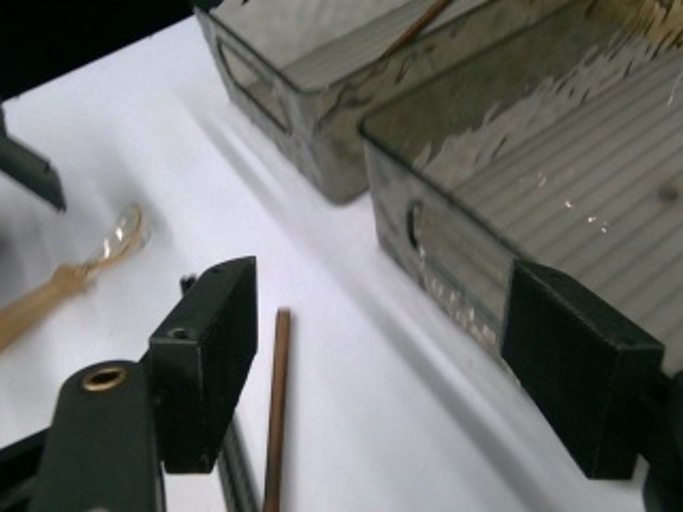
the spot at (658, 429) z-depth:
67 mm
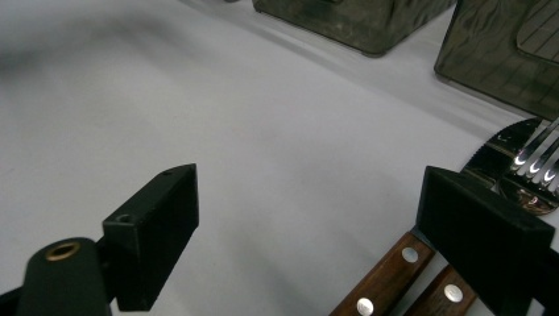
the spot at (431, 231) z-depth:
88 mm
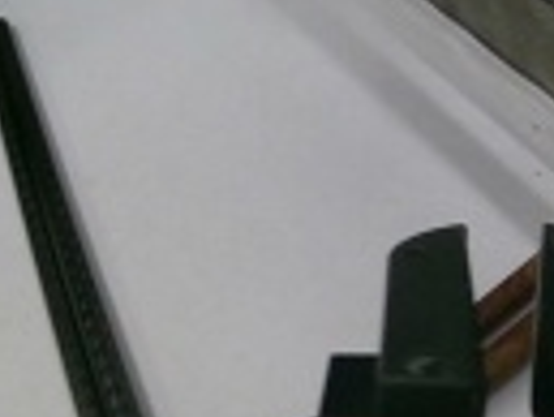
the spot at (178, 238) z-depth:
212 mm
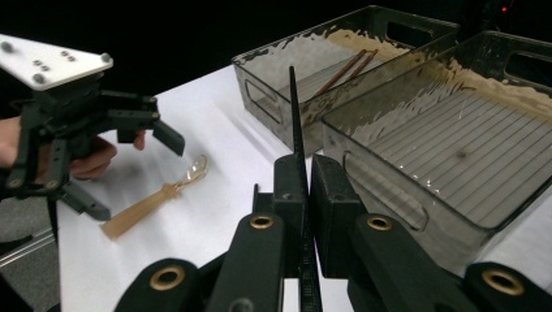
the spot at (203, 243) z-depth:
269 mm
